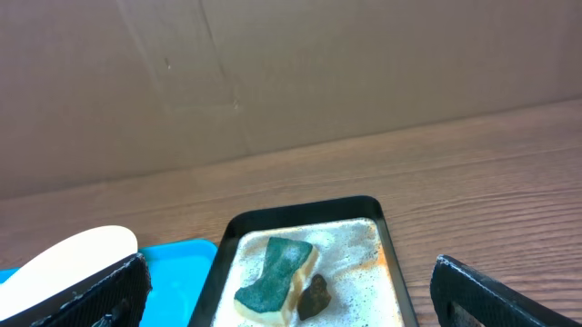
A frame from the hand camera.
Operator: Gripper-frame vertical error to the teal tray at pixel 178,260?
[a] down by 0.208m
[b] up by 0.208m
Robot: a
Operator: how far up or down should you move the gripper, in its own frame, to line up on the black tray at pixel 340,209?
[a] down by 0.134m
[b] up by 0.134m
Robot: a
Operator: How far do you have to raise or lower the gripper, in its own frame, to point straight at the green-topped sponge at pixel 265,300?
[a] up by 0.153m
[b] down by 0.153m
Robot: b
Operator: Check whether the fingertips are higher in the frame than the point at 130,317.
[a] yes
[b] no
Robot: a
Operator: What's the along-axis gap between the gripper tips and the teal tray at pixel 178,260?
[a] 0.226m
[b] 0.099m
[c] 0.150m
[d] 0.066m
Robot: a
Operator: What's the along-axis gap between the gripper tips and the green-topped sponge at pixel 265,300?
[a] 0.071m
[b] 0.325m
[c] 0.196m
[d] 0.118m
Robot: d
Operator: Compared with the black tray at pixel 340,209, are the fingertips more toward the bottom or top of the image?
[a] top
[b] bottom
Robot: b
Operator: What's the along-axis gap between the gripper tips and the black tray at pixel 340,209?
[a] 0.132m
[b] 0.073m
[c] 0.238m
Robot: c
